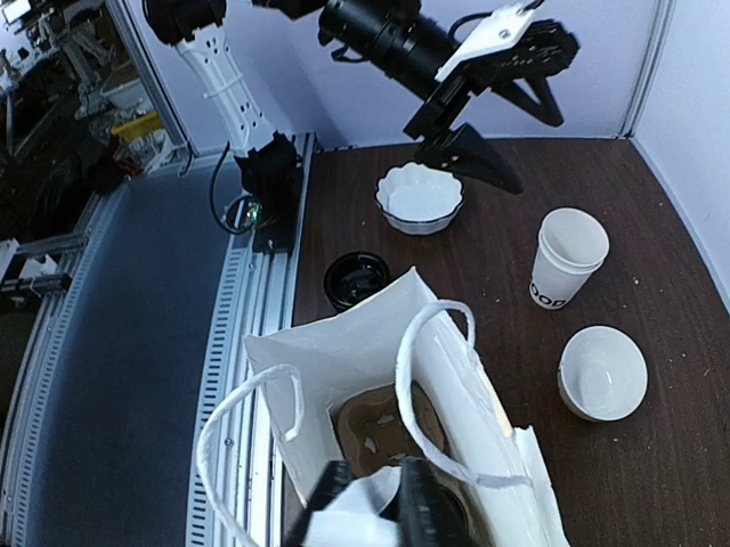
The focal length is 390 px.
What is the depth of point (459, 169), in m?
0.290
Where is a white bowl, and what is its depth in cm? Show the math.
Location: (419, 198)
Edges: (377, 189), (456, 212)
Span in pixels = sqrt((456 - 377)^2 + (212 - 189)^2) = 82 px
True span ≈ 13.3 cm
Distance from the camera = focal length * true span / span in pixels = 390 * 13.3 / 82 = 63.3 cm
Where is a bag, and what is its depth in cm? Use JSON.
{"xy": [343, 356], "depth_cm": 29.0}
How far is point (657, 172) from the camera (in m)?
0.637
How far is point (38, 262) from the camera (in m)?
0.649
